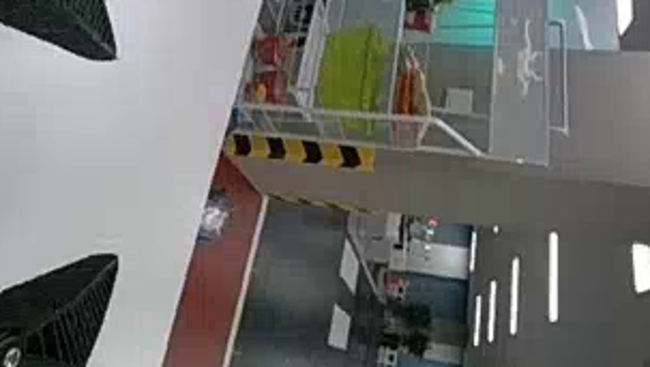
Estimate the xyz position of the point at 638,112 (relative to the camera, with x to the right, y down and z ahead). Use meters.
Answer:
(1.327, -0.304, 2.050)

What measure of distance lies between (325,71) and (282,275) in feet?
8.19

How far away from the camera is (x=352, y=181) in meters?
2.56

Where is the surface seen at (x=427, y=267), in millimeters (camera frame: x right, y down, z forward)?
(2121, 1735, 10030)

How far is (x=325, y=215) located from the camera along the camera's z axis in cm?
503.8

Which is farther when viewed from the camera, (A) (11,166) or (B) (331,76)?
(B) (331,76)

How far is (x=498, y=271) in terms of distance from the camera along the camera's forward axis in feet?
27.55

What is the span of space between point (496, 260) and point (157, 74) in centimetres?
875.3

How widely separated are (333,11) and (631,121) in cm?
136.5

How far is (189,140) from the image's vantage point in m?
0.52

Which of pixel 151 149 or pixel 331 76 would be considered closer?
pixel 151 149

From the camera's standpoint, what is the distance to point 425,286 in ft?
34.38

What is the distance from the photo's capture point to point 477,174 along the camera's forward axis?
2.19 m

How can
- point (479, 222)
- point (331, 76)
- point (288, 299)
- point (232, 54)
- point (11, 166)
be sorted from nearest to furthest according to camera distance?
point (11, 166) → point (232, 54) → point (331, 76) → point (479, 222) → point (288, 299)

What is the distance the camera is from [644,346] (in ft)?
11.76

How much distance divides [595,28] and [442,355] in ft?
28.86

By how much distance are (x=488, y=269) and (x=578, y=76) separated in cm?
734.9

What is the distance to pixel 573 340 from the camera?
16.008 feet

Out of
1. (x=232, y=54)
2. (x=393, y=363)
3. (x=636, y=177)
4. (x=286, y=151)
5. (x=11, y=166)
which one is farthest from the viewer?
(x=393, y=363)

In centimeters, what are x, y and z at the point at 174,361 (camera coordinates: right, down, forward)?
(-77.3, 91.0, 238.5)

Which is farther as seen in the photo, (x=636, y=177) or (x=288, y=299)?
(x=288, y=299)

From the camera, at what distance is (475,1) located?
7.573 ft

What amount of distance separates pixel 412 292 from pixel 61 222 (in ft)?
34.93
